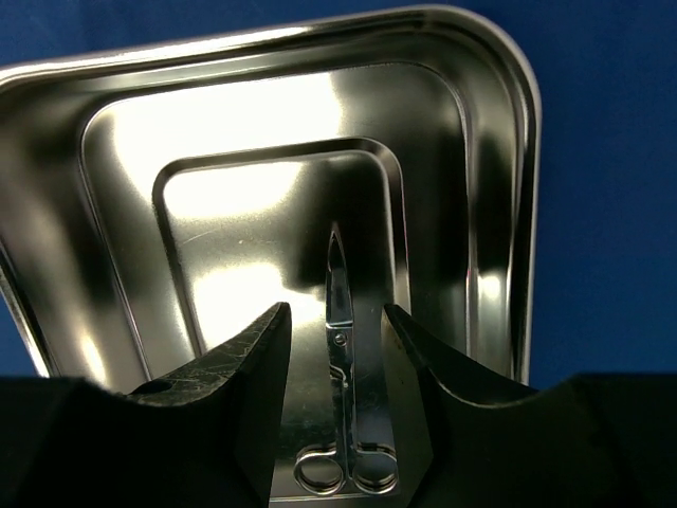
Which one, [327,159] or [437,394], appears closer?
[437,394]

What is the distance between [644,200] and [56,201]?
21.1 cm

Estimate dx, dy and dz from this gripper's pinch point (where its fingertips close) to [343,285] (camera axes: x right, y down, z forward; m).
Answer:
(0.006, -0.006, 0.015)

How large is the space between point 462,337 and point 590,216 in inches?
2.62

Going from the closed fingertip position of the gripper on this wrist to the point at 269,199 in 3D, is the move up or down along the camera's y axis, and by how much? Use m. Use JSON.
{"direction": "up", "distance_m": 0.038}

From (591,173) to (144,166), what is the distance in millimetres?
162

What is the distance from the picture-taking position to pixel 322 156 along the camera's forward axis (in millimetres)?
149

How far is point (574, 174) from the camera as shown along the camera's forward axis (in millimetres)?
147

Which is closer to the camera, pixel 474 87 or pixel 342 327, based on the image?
pixel 474 87

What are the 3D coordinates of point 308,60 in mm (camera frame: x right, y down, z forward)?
(-9, -63, 137)

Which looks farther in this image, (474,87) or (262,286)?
(262,286)

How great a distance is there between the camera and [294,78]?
0.140 m

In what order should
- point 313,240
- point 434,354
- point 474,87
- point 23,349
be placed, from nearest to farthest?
point 434,354 → point 474,87 → point 313,240 → point 23,349

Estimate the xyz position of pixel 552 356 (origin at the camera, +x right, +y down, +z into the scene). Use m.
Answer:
(0.091, 0.043, 0.173)

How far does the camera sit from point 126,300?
173 millimetres

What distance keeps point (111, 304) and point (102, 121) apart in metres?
0.073

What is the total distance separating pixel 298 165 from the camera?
0.150 meters

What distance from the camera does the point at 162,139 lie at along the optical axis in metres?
0.149

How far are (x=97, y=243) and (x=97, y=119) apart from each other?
0.048 m

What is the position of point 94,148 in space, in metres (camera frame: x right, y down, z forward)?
(-0.089, -0.038, 0.151)

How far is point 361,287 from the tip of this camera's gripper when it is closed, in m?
0.022

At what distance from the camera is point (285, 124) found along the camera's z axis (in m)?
0.145

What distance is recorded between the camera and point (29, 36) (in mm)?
139

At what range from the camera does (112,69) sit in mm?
116

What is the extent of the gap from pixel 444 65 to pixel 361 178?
0.046m

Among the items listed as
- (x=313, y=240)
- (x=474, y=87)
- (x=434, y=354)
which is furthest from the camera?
(x=313, y=240)

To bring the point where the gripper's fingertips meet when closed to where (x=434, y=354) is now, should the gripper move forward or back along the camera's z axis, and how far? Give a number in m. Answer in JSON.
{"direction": "back", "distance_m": 0.057}
